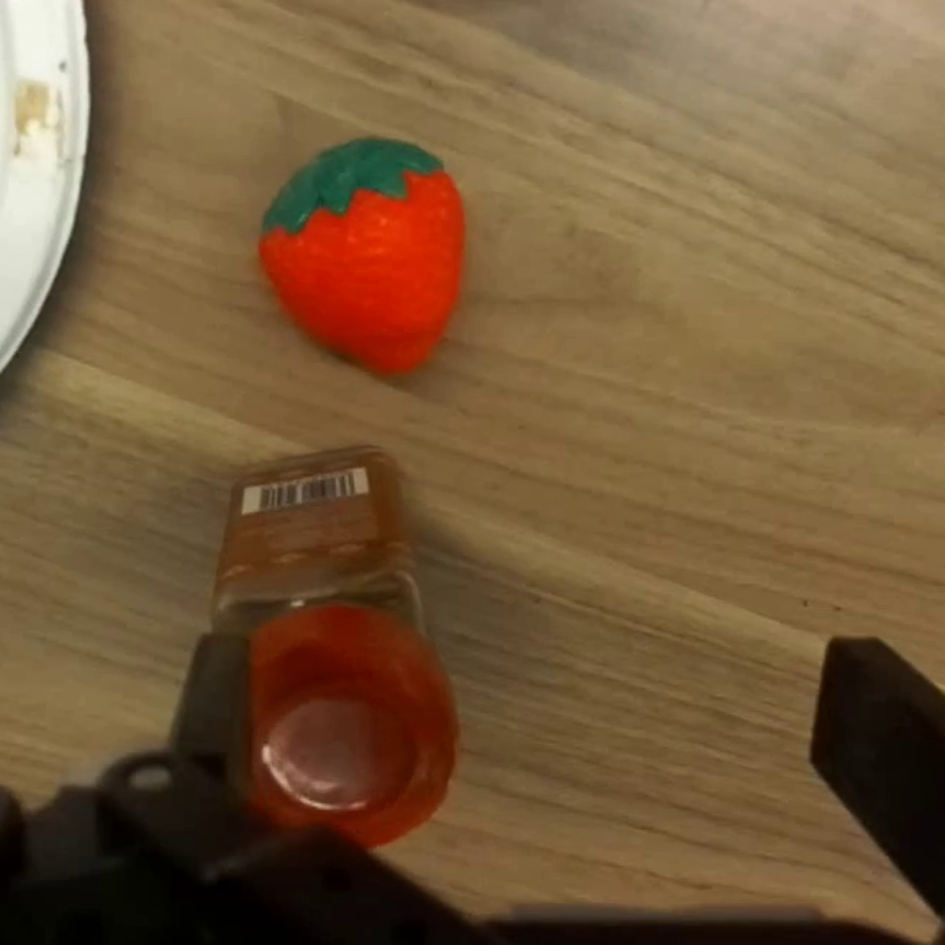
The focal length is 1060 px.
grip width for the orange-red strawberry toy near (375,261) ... 4.4 cm
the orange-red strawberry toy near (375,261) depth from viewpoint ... 21.6 cm
